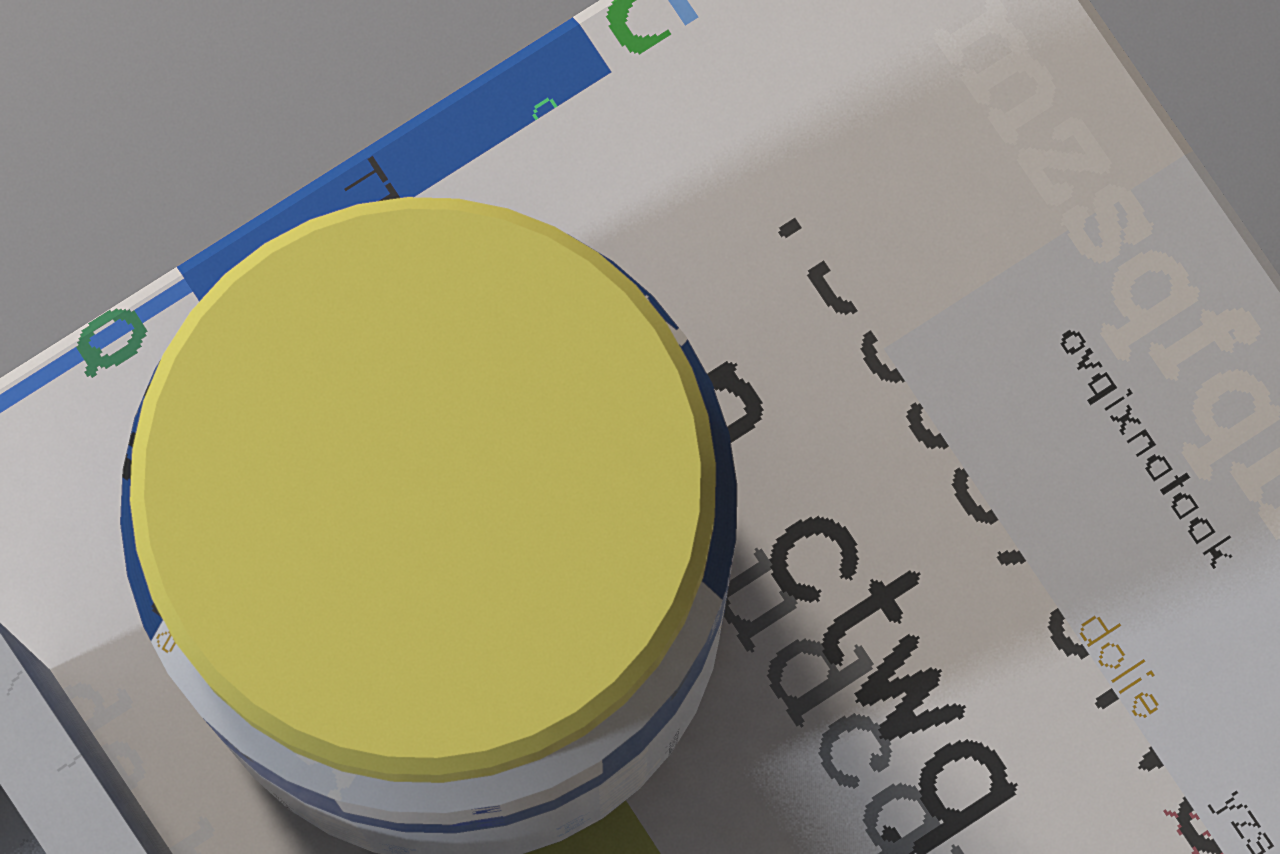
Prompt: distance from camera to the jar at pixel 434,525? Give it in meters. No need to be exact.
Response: Roughly 0.58 meters

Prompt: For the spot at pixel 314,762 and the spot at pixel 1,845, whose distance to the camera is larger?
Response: The spot at pixel 1,845

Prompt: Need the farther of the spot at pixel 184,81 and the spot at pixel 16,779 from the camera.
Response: The spot at pixel 184,81

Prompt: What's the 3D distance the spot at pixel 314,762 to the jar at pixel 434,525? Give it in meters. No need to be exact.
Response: Roughly 0.04 meters

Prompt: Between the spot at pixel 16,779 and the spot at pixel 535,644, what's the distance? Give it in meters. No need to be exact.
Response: Roughly 0.08 meters

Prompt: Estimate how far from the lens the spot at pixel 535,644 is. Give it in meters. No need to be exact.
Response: Roughly 0.58 meters

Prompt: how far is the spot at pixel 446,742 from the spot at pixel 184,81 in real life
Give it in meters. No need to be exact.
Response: Roughly 0.85 meters

